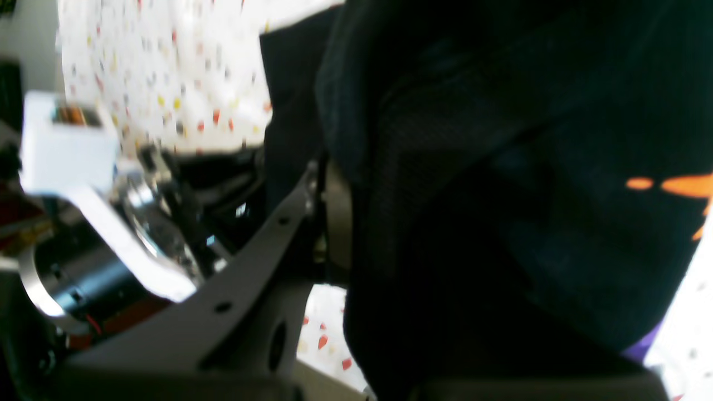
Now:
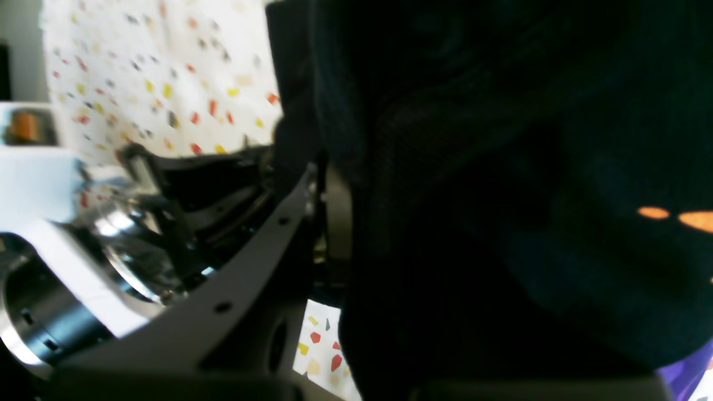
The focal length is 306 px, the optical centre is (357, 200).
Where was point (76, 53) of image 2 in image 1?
[92, 72]
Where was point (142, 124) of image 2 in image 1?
[153, 132]
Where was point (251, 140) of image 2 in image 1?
[248, 142]
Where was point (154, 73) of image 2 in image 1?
[165, 89]
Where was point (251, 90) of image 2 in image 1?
[249, 102]
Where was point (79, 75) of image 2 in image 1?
[95, 91]
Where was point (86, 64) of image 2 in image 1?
[102, 81]
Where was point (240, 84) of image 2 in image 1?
[239, 97]
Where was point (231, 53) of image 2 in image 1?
[232, 72]
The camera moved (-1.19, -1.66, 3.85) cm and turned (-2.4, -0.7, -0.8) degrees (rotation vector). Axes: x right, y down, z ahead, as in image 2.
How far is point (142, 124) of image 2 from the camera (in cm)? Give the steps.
In image 1: (153, 132)
Lens distortion: small
Without the rotation = (153, 132) rotated by (2.4, 0.7, 0.8) degrees = (157, 116)
Disparity in x = 157 - 142 = 15 px
Pixels from centre = 157 - 357 = -200 px
Depth = (focal length × move right - pixels from centre × move ahead) / disparity = (306 × (-1.19) - (-200) × 3.85) / 15 = (-364.14 - (-770)) / 15 = 405.86 / 15 = 27.1 cm
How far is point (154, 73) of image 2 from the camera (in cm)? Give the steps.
In image 1: (165, 89)
Lens distortion: small
Without the rotation = (165, 89) rotated by (2.4, 0.7, 0.8) degrees = (169, 72)
Disparity in x = 169 - 154 = 15 px
Pixels from centre = 169 - 357 = -188 px
Depth = (focal length × move right - pixels from centre × move ahead) / disparity = (306 × (-1.19) - (-188) × 3.85) / 15 = (-364.14 - (-723.8)) / 15 = 359.66 / 15 = 24.0 cm
